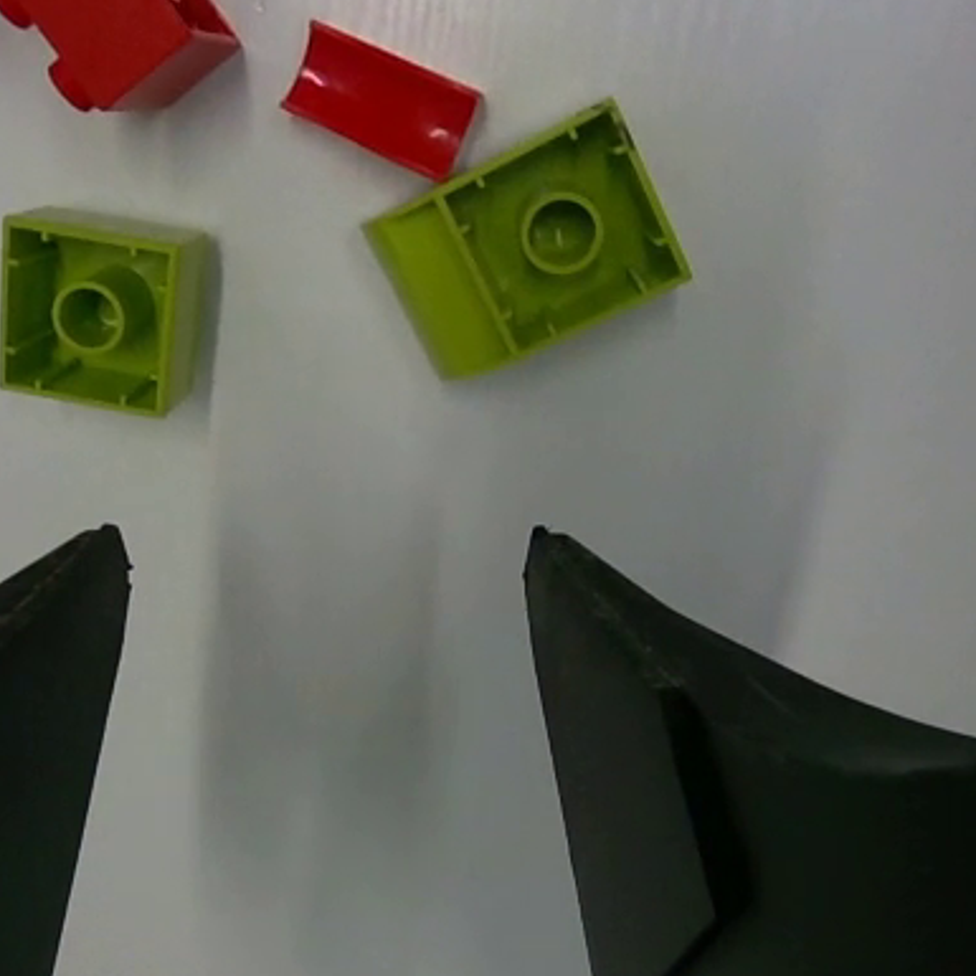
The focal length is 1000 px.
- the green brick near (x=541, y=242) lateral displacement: right: 0.036 meters
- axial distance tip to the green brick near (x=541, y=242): 0.049 meters
